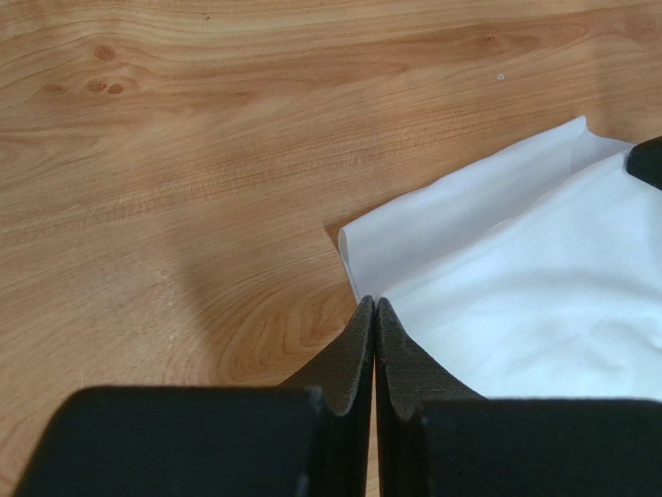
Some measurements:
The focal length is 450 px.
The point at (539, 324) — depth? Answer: The point at (539, 324) sits about 7.1 inches away.
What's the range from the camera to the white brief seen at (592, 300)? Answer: Estimated at 7.3 inches.
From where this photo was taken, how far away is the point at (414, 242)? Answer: Roughly 6.8 inches from the viewpoint.
